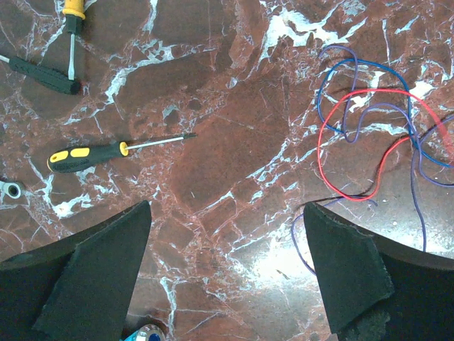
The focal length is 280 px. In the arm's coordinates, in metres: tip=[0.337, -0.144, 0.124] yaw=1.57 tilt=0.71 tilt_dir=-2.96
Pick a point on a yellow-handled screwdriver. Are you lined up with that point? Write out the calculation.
Yellow-handled screwdriver: pixel (73, 11)
Spot straight below the gripper: (241, 166)
Gap right in the picture ≈ -0.159 m
Gap up in the picture ≈ 0.148 m
Picture right, in the arm's axes = (cos(yaw), sin(yaw)) = (cos(1.57), sin(1.57)) = (0.001, 1.000)
Picture up, in the arm's axes = (-sin(yaw), cos(yaw)) = (-1.000, 0.001)
Move = gap right × picture right + gap up × picture up = -0.159 × (0.001, 1.000) + 0.148 × (-1.000, 0.001) = (-0.148, -0.159) m
Target = tip + move = (0.337, -0.144) + (-0.148, -0.159) = (0.189, -0.303) m
Distance to move = √((-0.148)² + (-0.159)²) = 0.217 m
Lined up (within 0.02 m)? 0.217 ≥ 0.02, so no
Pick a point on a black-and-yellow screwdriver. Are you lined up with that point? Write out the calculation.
Black-and-yellow screwdriver: pixel (73, 159)
Spot straight below the gripper: (241, 166)
Gap right in the picture ≈ -0.168 m
Gap up in the picture ≈ 0.008 m
Picture right, in the arm's axes = (cos(yaw), sin(yaw)) = (cos(1.57), sin(1.57)) = (0.001, 1.000)
Picture up, in the arm's axes = (-sin(yaw), cos(yaw)) = (-1.000, 0.001)
Move = gap right × picture right + gap up × picture up = -0.168 × (0.001, 1.000) + 0.008 × (-1.000, 0.001) = (-0.008, -0.168) m
Target = tip + move = (0.337, -0.144) + (-0.008, -0.168) = (0.329, -0.312) m
Distance to move = √((-0.008)² + (-0.168)²) = 0.168 m
Lined up (within 0.02 m)? 0.168 ≥ 0.02, so no
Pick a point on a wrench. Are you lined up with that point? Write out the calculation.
Wrench: pixel (11, 188)
Spot straight below the gripper: (241, 166)
Gap right in the picture ≈ -0.267 m
Gap up in the picture ≈ -0.031 m
Picture right, in the arm's axes = (cos(yaw), sin(yaw)) = (cos(1.57), sin(1.57)) = (0.001, 1.000)
Picture up, in the arm's axes = (-sin(yaw), cos(yaw)) = (-1.000, 0.001)
Move = gap right × picture right + gap up × picture up = -0.267 × (0.001, 1.000) + (-0.031) × (-1.000, 0.001) = (0.031, -0.267) m
Target = tip + move = (0.337, -0.144) + (0.031, -0.267) = (0.368, -0.411) m
Distance to move = √(0.031² + (-0.267)²) = 0.269 m
Lined up (within 0.02 m)? 0.269 ≥ 0.02, so no
